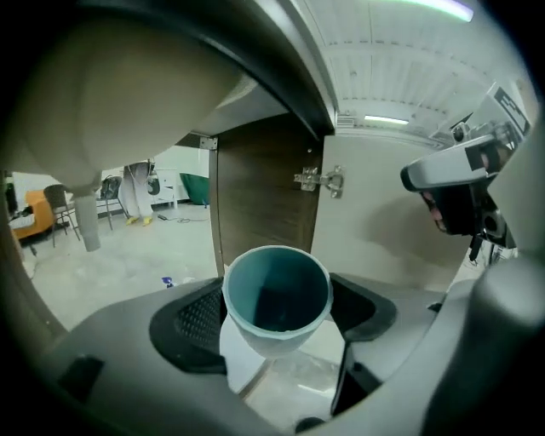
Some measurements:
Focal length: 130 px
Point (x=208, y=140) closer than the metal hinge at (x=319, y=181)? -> No
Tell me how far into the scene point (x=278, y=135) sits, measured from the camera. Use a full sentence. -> By my estimate, point (x=278, y=135) is 11.4 inches from the camera.
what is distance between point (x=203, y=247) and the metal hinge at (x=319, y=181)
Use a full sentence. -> From point (x=203, y=247) to the metal hinge at (x=319, y=181) it is 44.4 inches.
